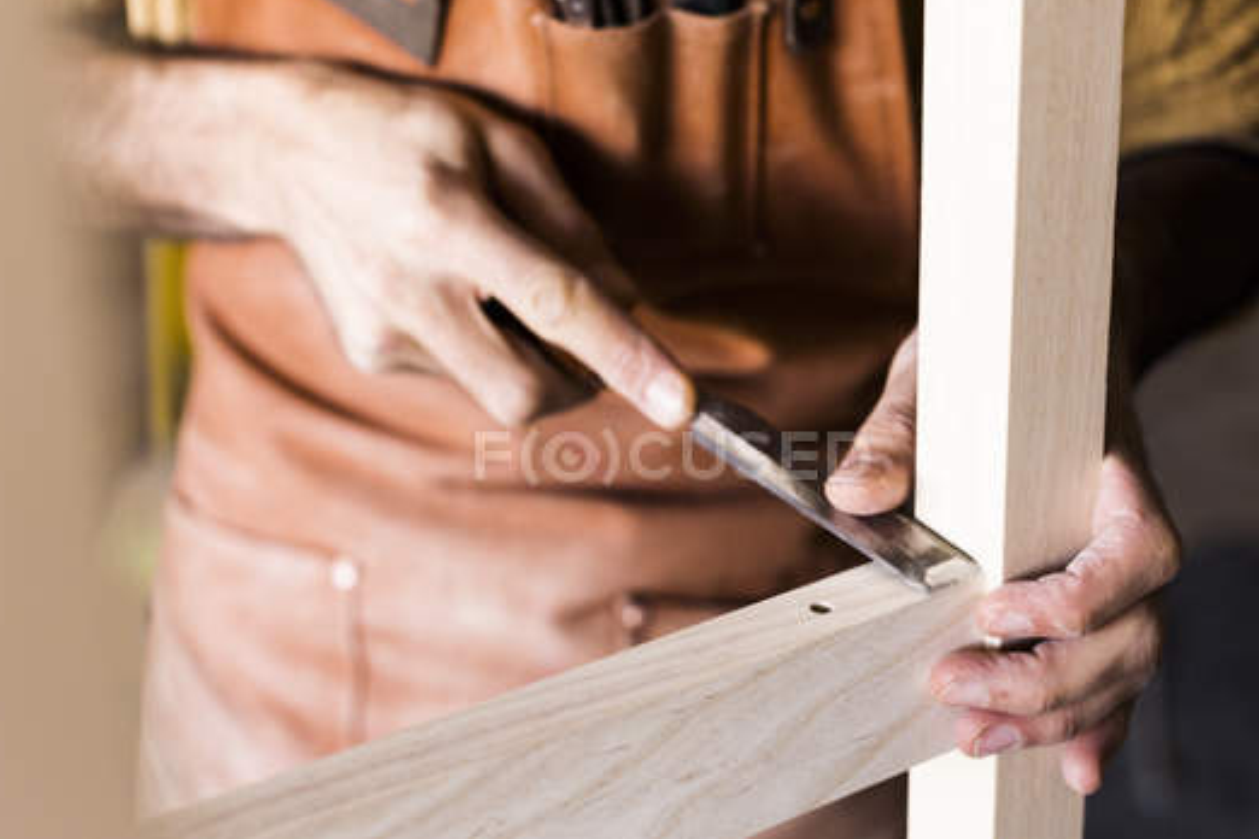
Question: Tell me: pixel x=61, y=603 or the chisel metal blade @ x=814, y=502, which is nearer the camera?
Answer: pixel x=61, y=603

Question: How far is pixel x=686, y=136 from me, looking through this camera (m)?
Answer: 0.900 m

Question: Does pixel x=949, y=678 sit beyond the 0.4 m mark from the camera?
Answer: yes

Question: How far is pixel x=1038, y=75 from where the picture was taken (m)?
Answer: 0.670 m

